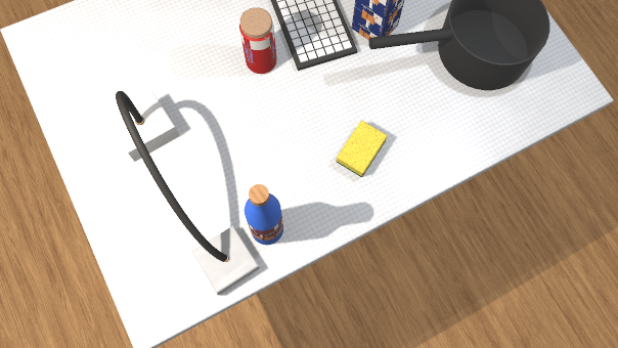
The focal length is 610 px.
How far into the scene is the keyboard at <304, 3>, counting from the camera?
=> 1.28 m.
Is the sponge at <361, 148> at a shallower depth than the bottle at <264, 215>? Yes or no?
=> No.
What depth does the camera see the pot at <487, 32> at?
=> 1.28 m.
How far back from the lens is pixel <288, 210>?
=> 1.16 m.
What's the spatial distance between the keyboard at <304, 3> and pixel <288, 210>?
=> 0.44 m.
